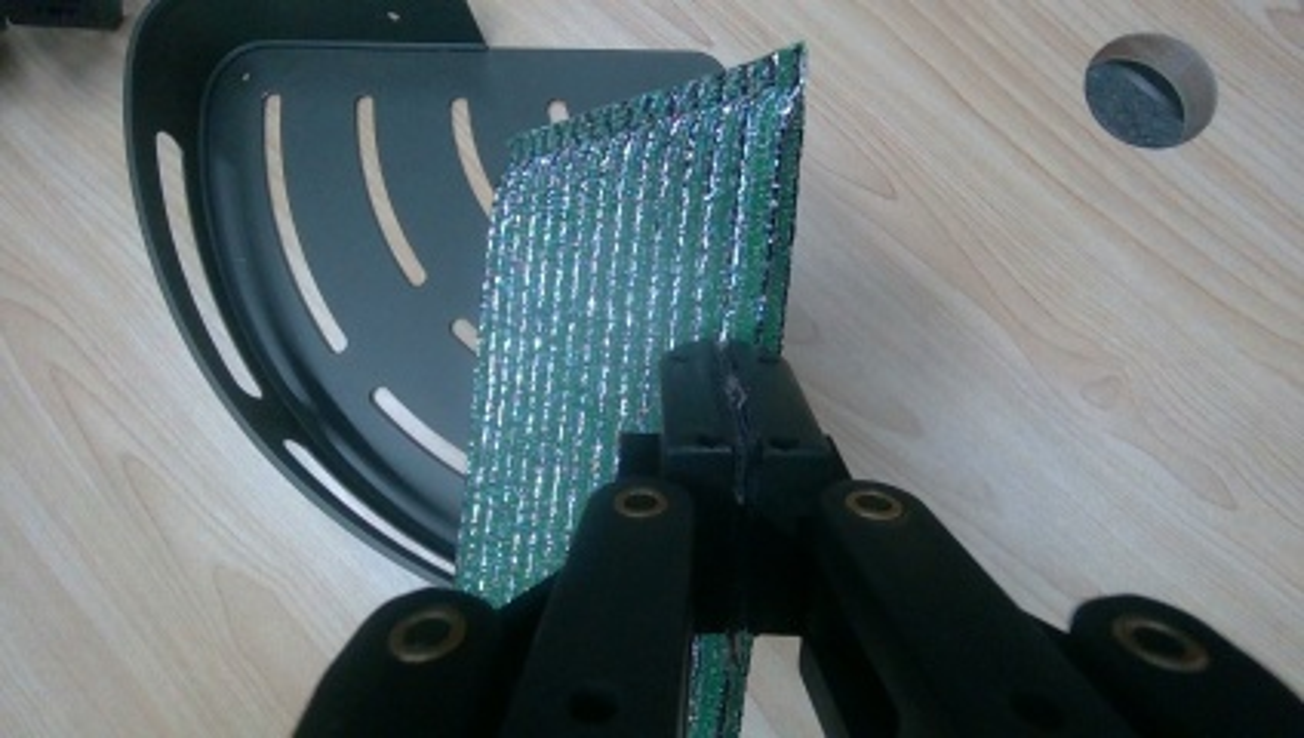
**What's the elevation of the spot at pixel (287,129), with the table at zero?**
0.00 m

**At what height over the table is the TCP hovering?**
0.14 m

